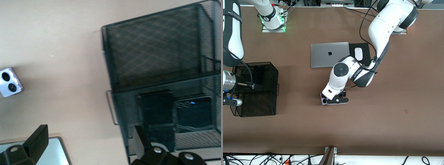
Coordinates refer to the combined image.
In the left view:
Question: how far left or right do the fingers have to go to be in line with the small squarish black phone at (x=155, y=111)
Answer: 12.8 centimetres to the right

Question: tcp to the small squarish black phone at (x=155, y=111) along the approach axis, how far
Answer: 14.5 centimetres

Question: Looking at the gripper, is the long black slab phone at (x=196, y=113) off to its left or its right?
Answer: right

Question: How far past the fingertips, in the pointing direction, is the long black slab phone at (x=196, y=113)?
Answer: 13.0 centimetres

